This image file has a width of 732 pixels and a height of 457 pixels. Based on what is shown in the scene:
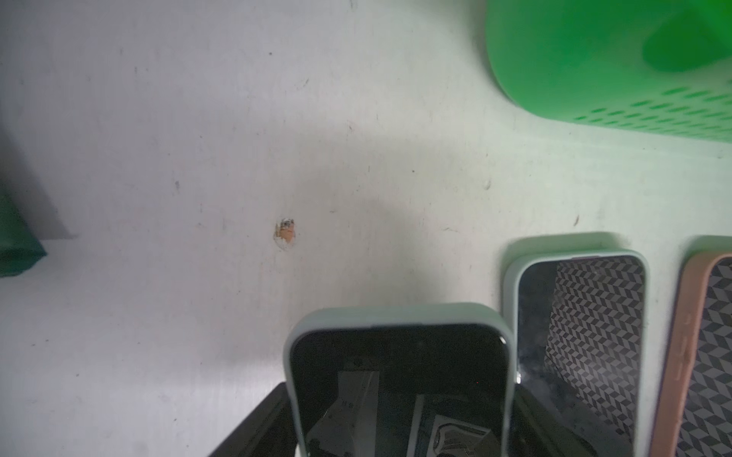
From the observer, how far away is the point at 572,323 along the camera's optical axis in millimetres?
132

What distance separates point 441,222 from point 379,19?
0.090m

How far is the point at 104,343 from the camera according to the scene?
108mm

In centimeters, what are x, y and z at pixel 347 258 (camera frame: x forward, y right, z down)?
(11.9, -1.2, 1.2)

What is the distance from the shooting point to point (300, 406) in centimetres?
7.5

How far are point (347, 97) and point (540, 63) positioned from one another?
0.073m

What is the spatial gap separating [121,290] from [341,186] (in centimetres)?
10.1

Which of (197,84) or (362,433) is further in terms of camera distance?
(197,84)

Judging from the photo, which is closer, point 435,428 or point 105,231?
point 435,428

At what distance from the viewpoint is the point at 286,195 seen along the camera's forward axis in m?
0.113

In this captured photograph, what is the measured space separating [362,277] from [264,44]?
103 mm

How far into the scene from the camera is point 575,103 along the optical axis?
9.4 cm

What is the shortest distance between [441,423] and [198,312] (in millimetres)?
105

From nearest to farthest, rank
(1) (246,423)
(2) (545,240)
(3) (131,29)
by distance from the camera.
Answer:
(1) (246,423)
(3) (131,29)
(2) (545,240)

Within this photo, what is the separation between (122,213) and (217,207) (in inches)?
1.44

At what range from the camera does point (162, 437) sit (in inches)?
4.56

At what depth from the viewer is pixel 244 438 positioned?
6.8 cm

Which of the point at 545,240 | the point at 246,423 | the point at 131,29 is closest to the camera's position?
the point at 246,423

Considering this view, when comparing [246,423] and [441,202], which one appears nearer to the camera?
[246,423]

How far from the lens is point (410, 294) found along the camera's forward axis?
125mm

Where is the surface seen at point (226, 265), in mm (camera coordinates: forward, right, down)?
(112, -64, 14)

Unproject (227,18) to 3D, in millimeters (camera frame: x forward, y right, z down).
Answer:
(104, -59, -82)

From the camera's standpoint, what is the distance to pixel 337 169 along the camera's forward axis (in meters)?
0.115
